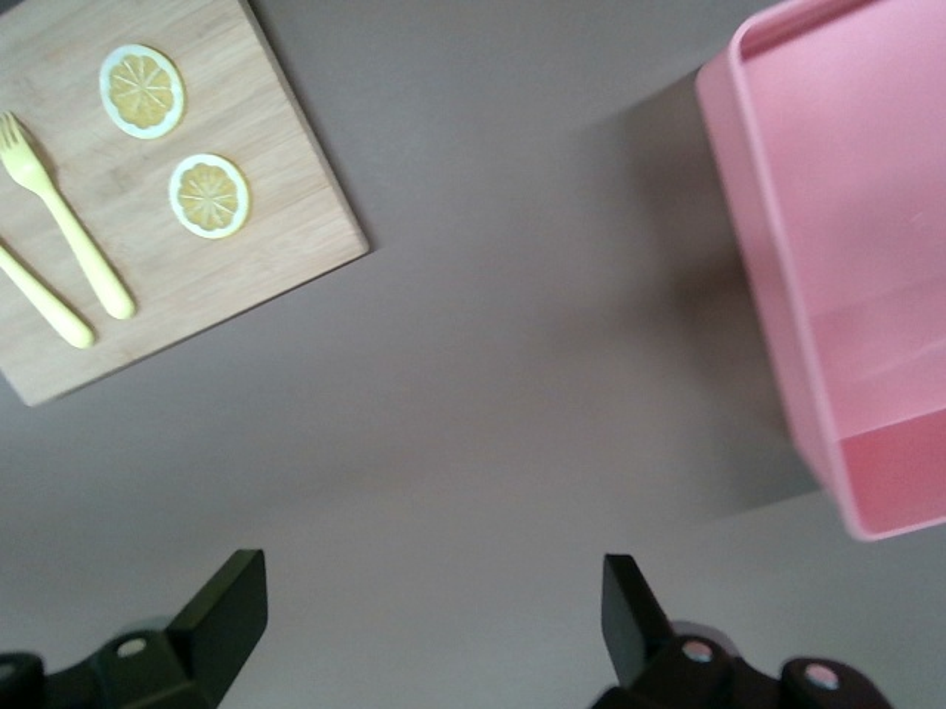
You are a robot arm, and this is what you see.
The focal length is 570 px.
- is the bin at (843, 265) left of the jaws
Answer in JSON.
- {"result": false}
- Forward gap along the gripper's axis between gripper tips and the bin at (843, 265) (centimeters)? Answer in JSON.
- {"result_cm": 25.2}
